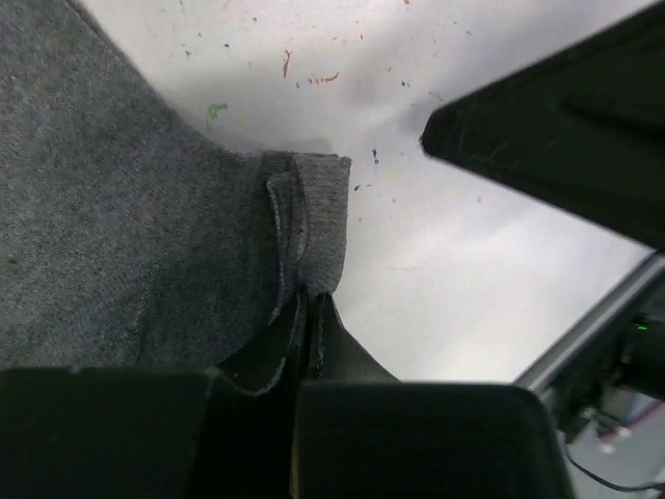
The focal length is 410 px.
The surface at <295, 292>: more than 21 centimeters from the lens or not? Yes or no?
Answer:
no
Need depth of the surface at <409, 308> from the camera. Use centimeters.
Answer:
The camera is 20.2 centimeters from the surface at <409, 308>.
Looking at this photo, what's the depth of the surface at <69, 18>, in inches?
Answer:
Roughly 4.2 inches.
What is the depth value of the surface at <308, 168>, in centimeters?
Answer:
It's 13.9 centimeters away.
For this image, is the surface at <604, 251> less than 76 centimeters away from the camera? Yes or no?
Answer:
yes
